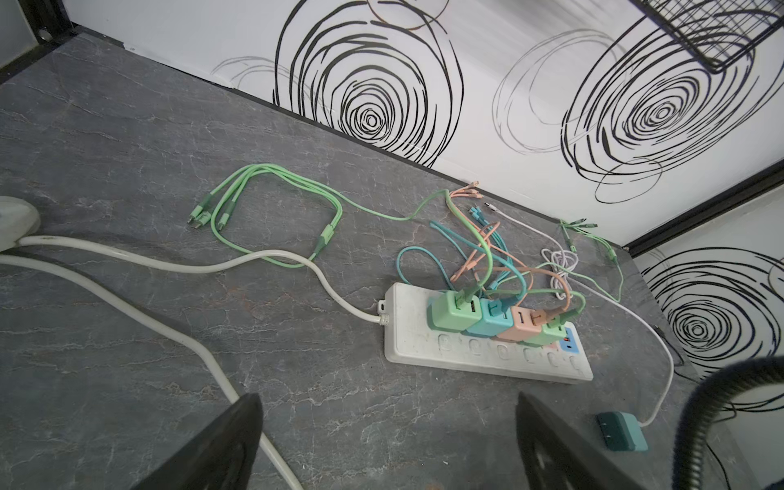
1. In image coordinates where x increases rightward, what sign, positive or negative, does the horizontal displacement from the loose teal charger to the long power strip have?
negative
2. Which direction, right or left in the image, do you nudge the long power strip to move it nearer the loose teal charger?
right
